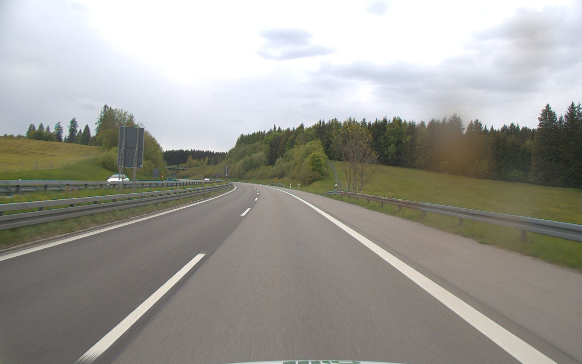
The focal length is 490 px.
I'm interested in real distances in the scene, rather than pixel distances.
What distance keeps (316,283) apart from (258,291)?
1101 mm

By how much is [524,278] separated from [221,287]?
4.86 metres

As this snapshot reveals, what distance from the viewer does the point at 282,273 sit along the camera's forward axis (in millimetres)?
8261

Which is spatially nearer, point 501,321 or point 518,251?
point 501,321

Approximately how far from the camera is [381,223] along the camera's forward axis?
1853 centimetres

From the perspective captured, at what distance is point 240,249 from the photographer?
36.6ft

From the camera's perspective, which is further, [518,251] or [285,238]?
[285,238]

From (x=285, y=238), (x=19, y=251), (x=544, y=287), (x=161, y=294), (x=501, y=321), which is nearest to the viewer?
(x=501, y=321)

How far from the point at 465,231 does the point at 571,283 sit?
23.7ft

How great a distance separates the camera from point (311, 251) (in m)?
10.9

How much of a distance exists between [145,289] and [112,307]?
101 centimetres

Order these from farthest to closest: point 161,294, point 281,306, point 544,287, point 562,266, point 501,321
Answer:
point 562,266, point 544,287, point 161,294, point 281,306, point 501,321

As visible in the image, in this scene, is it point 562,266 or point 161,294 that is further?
point 562,266

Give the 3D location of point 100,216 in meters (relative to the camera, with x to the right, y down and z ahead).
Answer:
(-6.71, 1.21, 16.80)

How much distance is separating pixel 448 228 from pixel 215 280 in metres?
10.6

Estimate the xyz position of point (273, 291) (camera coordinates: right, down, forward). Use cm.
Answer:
(-31, 150, 682)

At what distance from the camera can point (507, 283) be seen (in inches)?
297

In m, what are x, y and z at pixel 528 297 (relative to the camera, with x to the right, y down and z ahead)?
(3.15, 1.52, 6.63)

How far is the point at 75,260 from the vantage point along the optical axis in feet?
31.2

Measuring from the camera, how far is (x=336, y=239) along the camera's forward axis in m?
13.1

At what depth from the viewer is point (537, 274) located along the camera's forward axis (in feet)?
27.2

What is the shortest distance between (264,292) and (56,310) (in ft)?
8.55

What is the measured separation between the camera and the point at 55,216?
1371 cm
